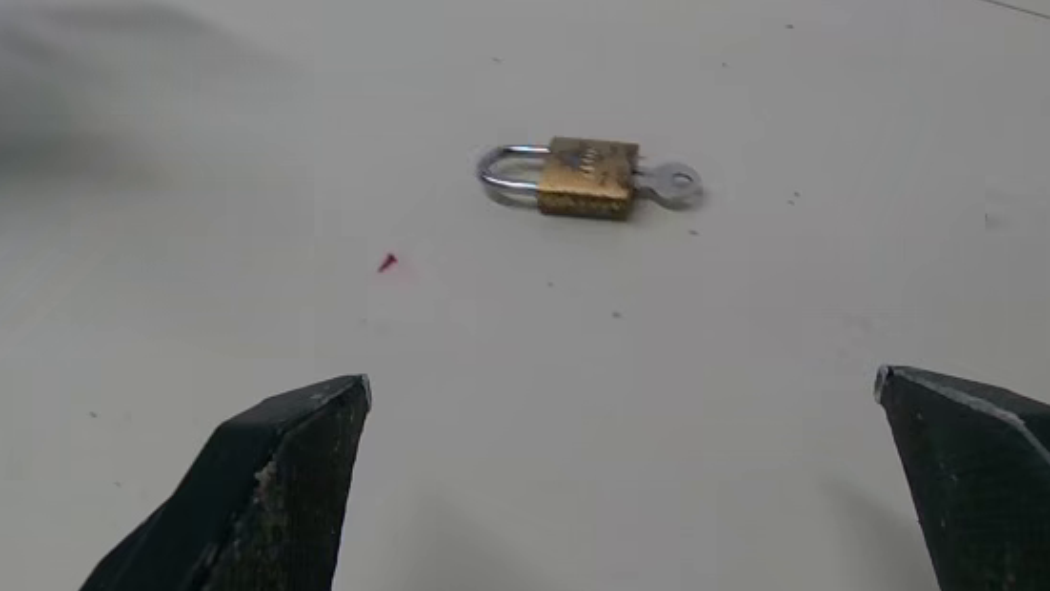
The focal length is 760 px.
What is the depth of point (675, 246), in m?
0.18
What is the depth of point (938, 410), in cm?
8.8
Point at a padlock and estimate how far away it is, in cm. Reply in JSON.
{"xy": [589, 176], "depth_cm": 18.2}
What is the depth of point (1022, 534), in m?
0.07
